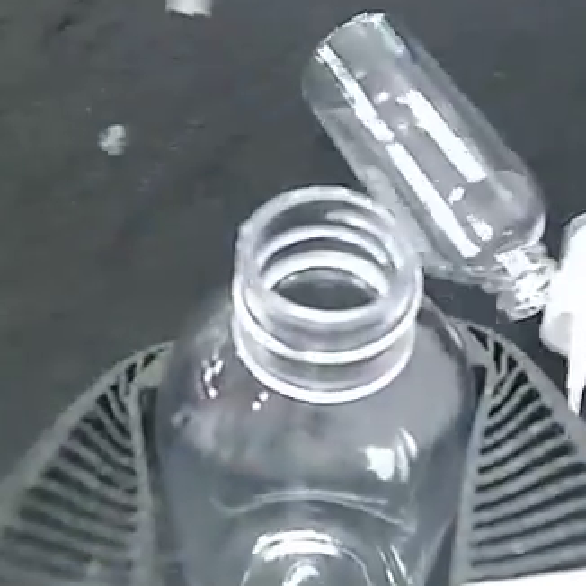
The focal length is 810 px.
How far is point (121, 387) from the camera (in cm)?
11.5
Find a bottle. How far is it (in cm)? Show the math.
Pixel: (425, 151)
Opposite edges: (335, 29), (542, 305)
Size in pixels = √((542 - 335)² + (305 - 29)²) = 345 px
True size ≈ 11.0 cm
Depth = focal length × true size / size in pixels = 810 × 11.0 / 345 = 25.8 cm
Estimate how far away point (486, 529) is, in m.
0.091
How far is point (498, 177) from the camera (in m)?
0.238
